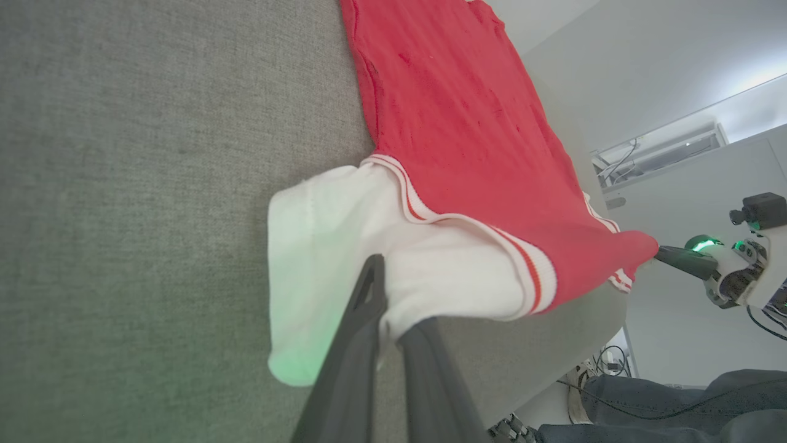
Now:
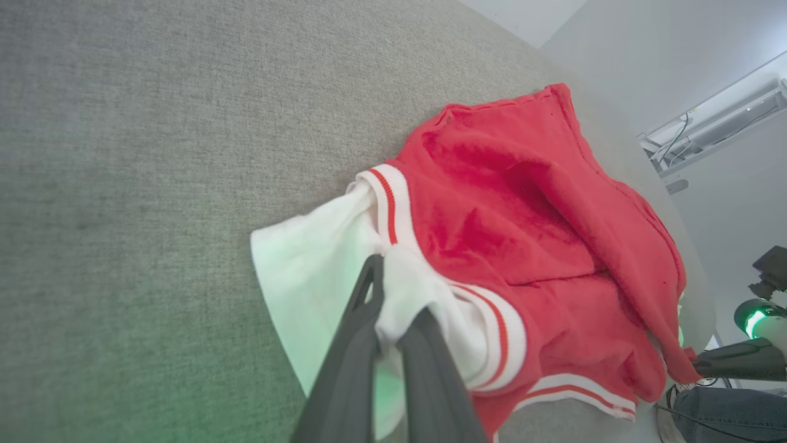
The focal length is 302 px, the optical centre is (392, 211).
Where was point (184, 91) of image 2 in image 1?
[255, 54]
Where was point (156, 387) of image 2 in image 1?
[234, 281]
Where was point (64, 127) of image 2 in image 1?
[163, 68]
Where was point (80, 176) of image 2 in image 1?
[179, 112]
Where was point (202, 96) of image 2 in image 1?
[268, 62]
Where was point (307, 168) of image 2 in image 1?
[344, 135]
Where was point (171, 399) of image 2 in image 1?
[243, 291]
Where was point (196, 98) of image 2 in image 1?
[264, 62]
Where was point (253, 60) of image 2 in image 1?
[306, 36]
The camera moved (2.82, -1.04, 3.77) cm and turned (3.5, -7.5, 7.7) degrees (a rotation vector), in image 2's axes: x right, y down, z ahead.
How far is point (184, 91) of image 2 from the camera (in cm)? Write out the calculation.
Same point in image 1: (255, 54)
Lens distortion: small
With the camera's turn undone = (255, 54) rotated by (-3.5, 7.5, -7.7) degrees = (286, 99)
Parallax in x = 286 - 184 = 102 px
Pixels from centre = 286 - 392 = -106 px
Depth = (focal length · move right - pixels from centre · move ahead) / parallax = (302 · 2.82 - (-106) · 3.77) / 102 = (851.64 - (-399.62)) / 102 = 1251.26 / 102 = 12.3 cm
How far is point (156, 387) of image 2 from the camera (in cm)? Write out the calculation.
Same point in image 1: (234, 281)
Lens distortion: too large to triangulate
Estimated depth ≈ 8.7 cm
